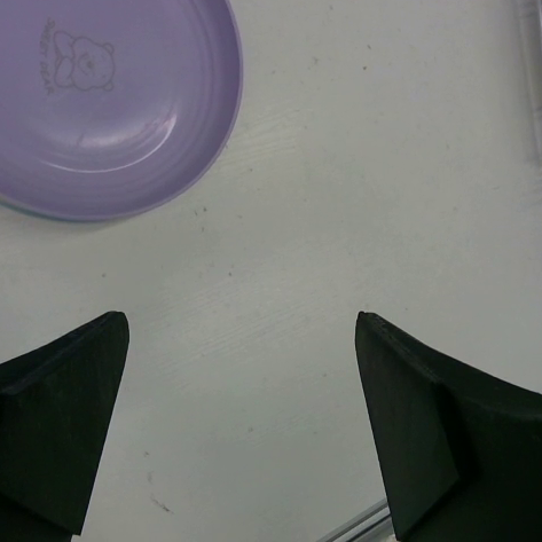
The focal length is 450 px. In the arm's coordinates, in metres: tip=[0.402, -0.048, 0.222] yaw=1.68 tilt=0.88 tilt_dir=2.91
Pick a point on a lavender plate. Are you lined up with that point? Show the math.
Lavender plate: pixel (60, 94)
Spot straight below the gripper: (146, 276)
Error right in the image: about -0.058 m
Error up in the image: about 0.122 m
Image right, in the arm's axes = (cos(yaw), sin(yaw)) = (cos(1.68), sin(1.68)) = (-0.109, 0.994)
Image up, in the arm's axes = (-sin(yaw), cos(yaw)) = (-0.994, -0.109)
Move = error right * image right + error up * image up = -0.058 * (-0.109, 0.994) + 0.122 * (-0.994, -0.109) = (-0.115, -0.071) m
Goal = tip + move = (0.402, -0.048) + (-0.115, -0.071) = (0.287, -0.119) m
Length of the move = sqrt((-0.115)^2 + (-0.071)^2) = 0.135 m
Lined up (within 0.02 m)? 0.135 >= 0.02, so no
